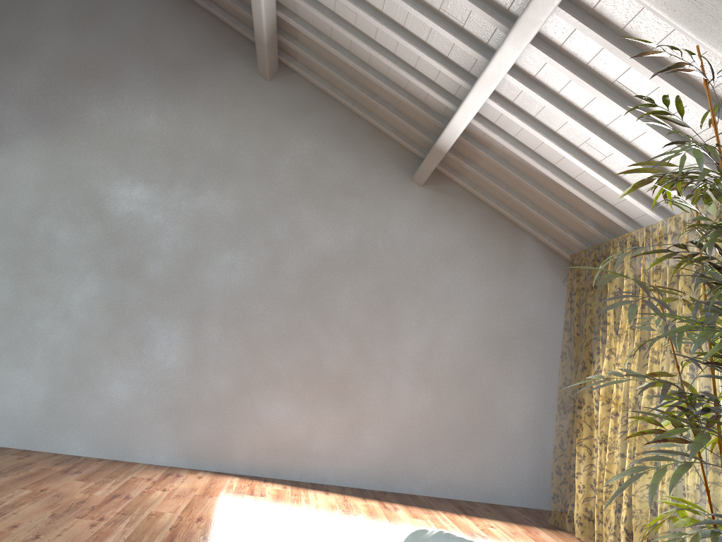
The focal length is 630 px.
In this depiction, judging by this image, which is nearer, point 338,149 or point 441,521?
point 441,521

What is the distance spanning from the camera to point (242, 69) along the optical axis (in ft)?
22.1

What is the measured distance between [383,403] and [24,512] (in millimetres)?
3401

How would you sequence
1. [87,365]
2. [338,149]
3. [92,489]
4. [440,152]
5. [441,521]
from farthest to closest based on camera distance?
[338,149] → [87,365] → [440,152] → [441,521] → [92,489]

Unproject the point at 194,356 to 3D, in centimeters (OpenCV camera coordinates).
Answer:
(-167, 86, 626)

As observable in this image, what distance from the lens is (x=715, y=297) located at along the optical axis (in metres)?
1.85

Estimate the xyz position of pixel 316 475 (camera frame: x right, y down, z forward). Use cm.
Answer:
(-45, 203, 622)

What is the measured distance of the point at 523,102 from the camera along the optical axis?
187 inches

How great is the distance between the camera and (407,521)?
5106mm

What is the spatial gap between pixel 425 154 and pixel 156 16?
325 cm

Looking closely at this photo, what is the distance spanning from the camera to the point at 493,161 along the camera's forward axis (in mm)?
5726

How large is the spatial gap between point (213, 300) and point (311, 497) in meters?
2.18

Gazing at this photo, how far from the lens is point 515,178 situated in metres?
5.76

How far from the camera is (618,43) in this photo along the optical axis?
361 cm

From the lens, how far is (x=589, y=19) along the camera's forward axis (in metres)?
3.61

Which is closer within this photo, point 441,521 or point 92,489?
point 92,489

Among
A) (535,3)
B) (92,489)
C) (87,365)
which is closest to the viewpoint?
(535,3)

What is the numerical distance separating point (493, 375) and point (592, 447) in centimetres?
1725

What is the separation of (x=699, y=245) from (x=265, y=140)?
5.18m

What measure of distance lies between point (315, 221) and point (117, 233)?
2.01 metres

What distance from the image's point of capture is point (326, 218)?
6611mm

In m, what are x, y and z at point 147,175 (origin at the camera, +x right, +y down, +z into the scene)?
(-2.21, -0.99, 6.46)
